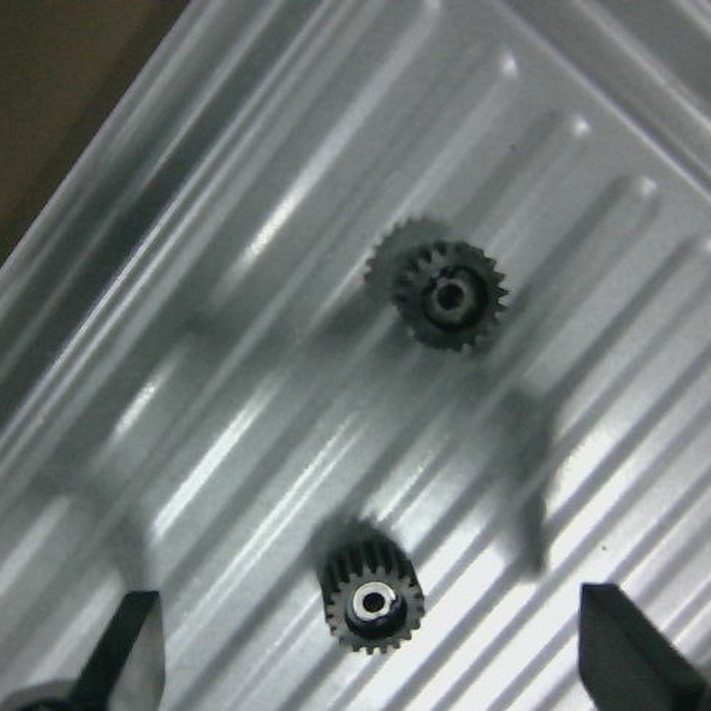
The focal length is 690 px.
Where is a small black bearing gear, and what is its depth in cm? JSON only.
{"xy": [374, 596], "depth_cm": 14.7}
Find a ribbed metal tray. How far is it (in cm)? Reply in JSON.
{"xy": [175, 391], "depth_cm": 14.3}
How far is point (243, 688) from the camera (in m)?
0.156
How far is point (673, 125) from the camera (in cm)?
13.6
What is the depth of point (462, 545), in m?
0.152
